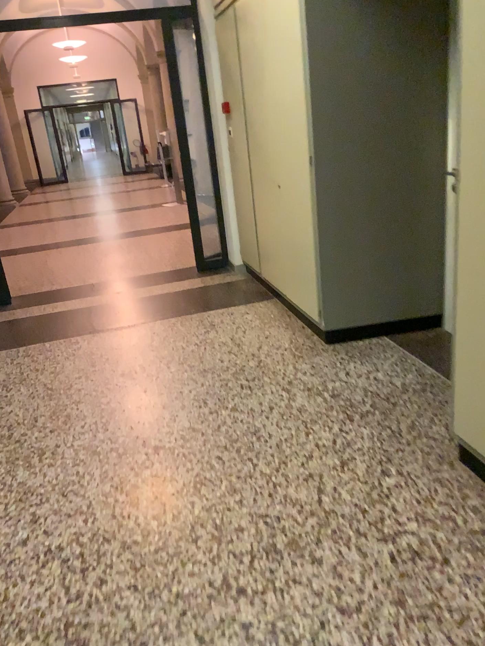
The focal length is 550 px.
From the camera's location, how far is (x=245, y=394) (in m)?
3.02

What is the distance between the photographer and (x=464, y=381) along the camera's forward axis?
6.63 feet

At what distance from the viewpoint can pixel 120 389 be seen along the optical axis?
10.7 ft

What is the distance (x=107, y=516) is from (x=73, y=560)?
0.23m

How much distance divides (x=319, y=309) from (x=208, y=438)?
118 cm

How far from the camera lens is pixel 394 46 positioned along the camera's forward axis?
2.92 meters

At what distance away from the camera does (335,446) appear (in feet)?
8.10

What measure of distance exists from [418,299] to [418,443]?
130 centimetres

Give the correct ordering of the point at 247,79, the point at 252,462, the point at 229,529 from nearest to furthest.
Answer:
the point at 229,529, the point at 252,462, the point at 247,79

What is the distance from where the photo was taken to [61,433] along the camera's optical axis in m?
2.86

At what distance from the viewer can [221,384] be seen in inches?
125

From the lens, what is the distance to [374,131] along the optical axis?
3.07 meters

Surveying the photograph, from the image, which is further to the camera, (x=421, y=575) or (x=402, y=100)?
(x=402, y=100)

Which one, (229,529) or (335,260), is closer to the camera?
(229,529)

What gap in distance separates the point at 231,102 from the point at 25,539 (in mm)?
3638

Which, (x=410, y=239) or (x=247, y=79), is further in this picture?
(x=247, y=79)

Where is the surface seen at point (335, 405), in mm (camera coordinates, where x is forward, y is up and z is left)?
(2808, -420, -475)

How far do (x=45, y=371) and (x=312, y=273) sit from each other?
185cm

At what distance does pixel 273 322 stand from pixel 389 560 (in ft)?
7.69

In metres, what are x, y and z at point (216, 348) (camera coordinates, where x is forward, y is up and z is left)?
(3.67, -0.17, 0.17)

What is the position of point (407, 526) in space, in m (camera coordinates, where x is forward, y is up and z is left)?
(1.96, -0.72, -0.59)

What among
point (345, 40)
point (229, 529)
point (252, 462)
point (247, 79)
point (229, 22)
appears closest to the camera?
point (229, 529)

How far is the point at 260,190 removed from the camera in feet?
13.7
